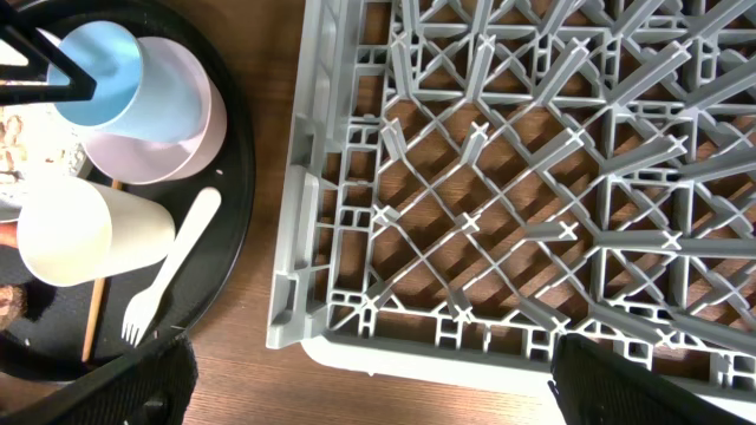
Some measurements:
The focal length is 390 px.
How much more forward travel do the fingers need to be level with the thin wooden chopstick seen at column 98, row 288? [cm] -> 21.5 centimeters along the approach axis.
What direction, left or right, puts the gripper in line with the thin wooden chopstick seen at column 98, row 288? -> It's left for the thin wooden chopstick seen at column 98, row 288.
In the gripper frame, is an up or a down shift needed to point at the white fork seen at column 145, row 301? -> In the tool frame, the vertical direction toward the white fork seen at column 145, row 301 is down.
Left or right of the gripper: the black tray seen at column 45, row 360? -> Left, judging by the image.
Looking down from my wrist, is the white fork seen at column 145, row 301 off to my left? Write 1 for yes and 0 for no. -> 1
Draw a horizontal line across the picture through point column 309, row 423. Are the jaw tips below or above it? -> The jaw tips appear above point column 309, row 423 in the picture.
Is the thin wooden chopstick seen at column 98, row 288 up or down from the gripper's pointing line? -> In the tool frame, the vertical direction toward the thin wooden chopstick seen at column 98, row 288 is down.
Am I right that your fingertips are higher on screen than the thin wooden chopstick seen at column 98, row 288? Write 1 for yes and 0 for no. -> 0.
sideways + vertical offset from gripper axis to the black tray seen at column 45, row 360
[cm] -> The alignment correction needed for the black tray seen at column 45, row 360 in the tool frame is 30.9 centimeters to the left and 20.3 centimeters down.
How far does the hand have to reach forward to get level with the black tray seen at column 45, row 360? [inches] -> 7.5 inches along the approach axis.
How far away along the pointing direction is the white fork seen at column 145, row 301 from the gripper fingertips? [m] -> About 0.201 meters along the axis.
